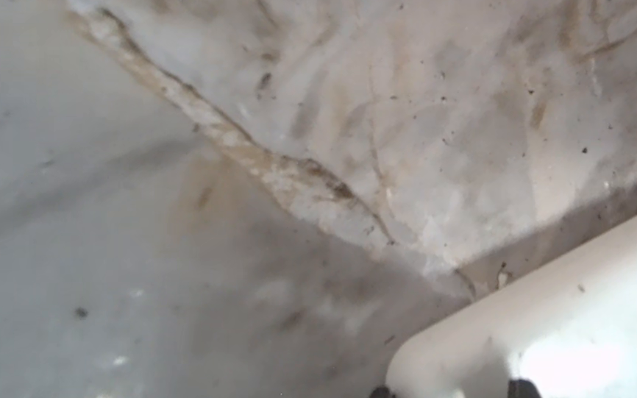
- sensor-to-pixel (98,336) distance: 11 cm
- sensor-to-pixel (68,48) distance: 10 cm
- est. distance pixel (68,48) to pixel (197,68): 2 cm
